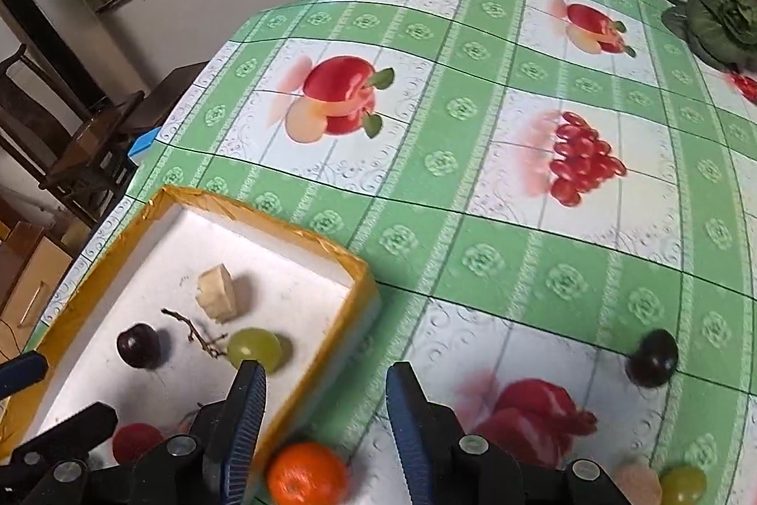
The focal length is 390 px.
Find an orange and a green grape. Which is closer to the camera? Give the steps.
Orange: at (306, 477), depth ≈ 14.8 cm
Green grape: at (253, 342), depth ≈ 19.7 cm
Compare the depths: 14.8 < 19.7
Answer: orange
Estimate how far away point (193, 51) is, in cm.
154.7
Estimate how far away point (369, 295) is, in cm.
18.5
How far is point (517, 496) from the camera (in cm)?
5.9
